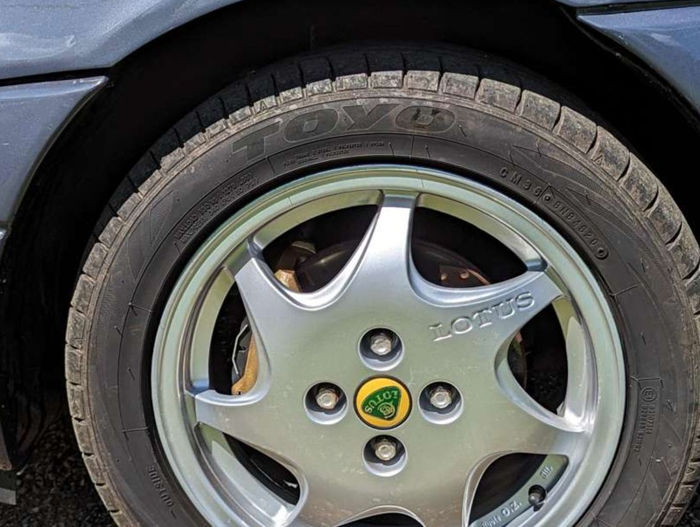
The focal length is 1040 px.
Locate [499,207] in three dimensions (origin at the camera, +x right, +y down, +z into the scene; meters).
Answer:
(0.23, -0.09, 1.61)

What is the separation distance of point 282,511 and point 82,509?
2.03 ft

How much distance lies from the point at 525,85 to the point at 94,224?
77cm

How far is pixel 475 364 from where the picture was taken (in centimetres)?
165

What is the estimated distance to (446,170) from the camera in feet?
5.22

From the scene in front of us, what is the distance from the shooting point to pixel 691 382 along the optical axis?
5.37ft

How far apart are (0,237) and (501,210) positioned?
0.78m

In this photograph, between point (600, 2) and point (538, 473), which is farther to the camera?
point (538, 473)

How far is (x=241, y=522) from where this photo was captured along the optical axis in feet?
5.73

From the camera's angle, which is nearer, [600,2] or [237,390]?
[600,2]

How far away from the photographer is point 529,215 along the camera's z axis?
63.2 inches

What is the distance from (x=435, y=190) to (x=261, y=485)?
1.98 ft

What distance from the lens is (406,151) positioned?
1.57 m

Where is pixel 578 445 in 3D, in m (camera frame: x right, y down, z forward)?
(0.37, 0.30, 1.71)

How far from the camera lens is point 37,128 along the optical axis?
1558 mm

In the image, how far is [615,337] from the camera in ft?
5.40

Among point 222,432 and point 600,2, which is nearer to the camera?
point 600,2

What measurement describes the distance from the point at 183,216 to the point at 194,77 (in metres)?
0.24

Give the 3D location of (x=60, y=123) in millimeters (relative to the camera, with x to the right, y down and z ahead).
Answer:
(-433, -209, 1558)

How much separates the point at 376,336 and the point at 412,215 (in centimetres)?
20

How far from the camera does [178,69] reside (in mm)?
1672
